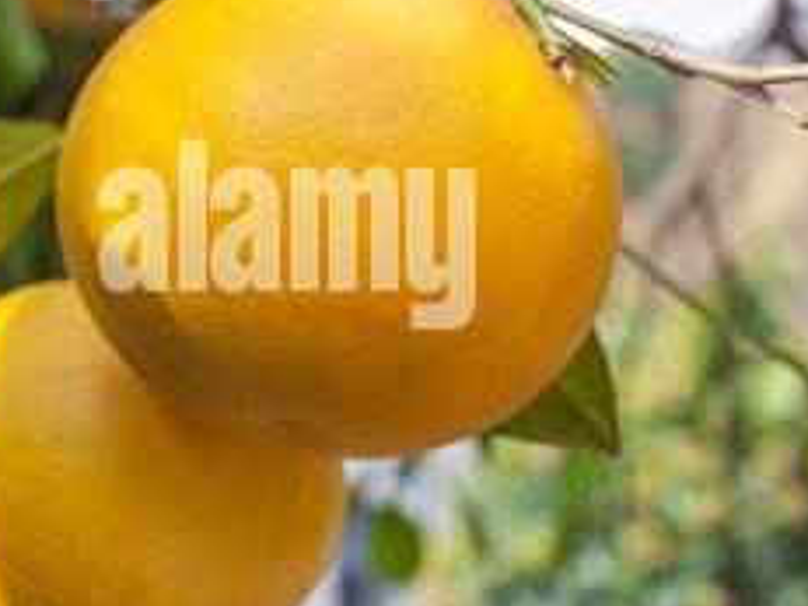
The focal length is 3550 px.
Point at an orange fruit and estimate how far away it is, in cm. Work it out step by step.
Pixel: (372, 124)
Edges: (78, 117), (603, 278)
Span in the image = √((603 - 78)² + (278 - 117)²) = 549 px
Real span ≈ 7.8 cm
Depth = focal length · real span / span in the image = 3550 · 7.8 / 549 = 50.4 cm
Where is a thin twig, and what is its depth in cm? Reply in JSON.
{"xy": [767, 75], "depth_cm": 46.6}
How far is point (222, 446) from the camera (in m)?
0.572
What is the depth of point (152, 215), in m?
0.504
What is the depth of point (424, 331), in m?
0.501
